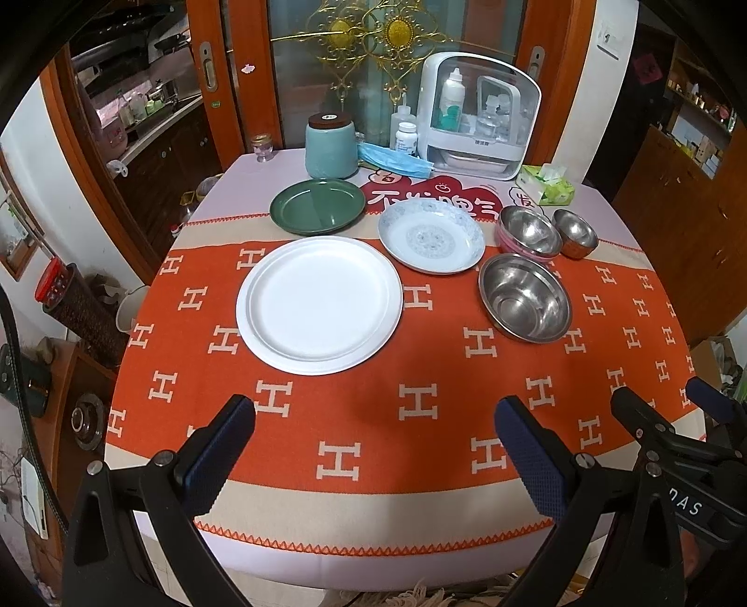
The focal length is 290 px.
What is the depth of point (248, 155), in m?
0.664
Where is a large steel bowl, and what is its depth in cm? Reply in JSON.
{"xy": [524, 298], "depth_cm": 40.6}
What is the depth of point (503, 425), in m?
0.103
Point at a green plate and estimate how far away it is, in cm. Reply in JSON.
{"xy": [318, 206], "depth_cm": 51.0}
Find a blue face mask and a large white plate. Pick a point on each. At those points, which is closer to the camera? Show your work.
Blue face mask: pixel (395, 160), depth ≈ 56.7 cm
Large white plate: pixel (320, 305), depth ≈ 39.2 cm
Compare the depths: 39.2 < 56.7
Closer: large white plate
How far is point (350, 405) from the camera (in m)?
0.322
